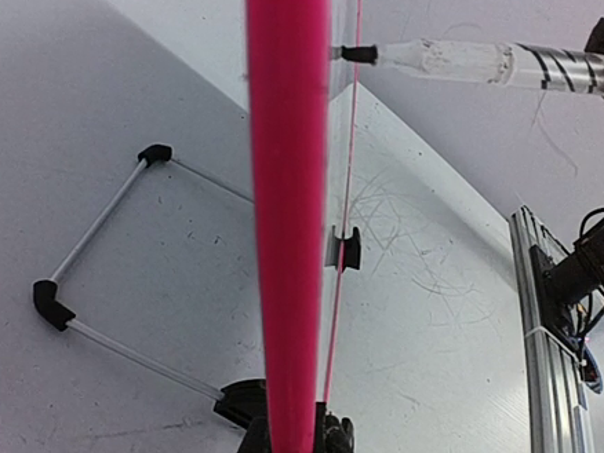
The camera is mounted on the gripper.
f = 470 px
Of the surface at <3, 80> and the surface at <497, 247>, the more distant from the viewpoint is the surface at <497, 247>.
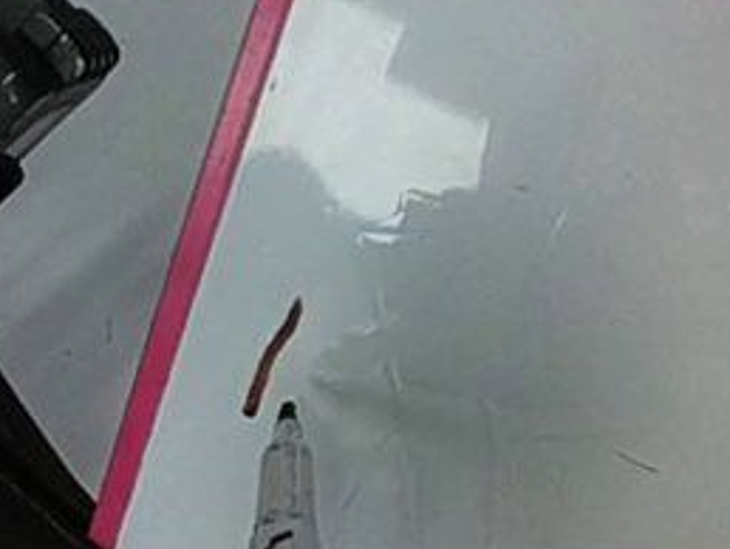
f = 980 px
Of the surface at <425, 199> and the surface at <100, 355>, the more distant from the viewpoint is the surface at <100, 355>.
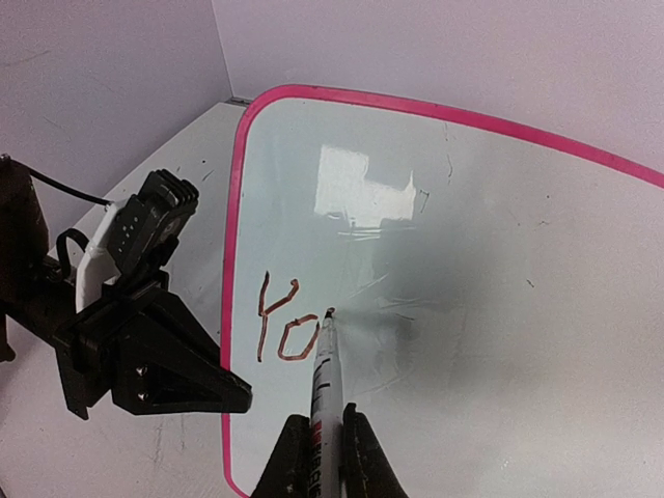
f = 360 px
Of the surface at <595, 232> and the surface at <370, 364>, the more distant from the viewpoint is the surface at <370, 364>.
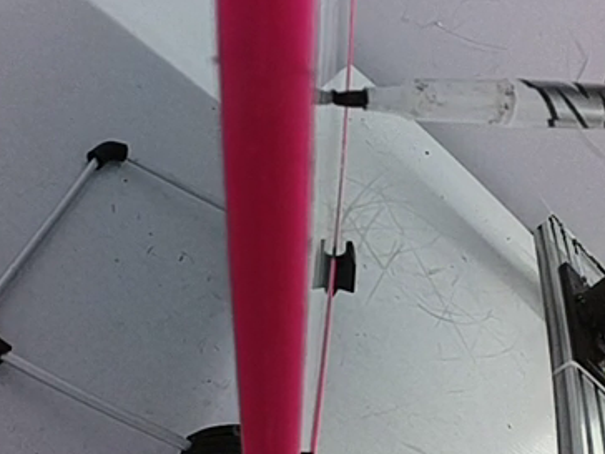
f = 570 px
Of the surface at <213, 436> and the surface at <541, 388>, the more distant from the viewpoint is the surface at <541, 388>.
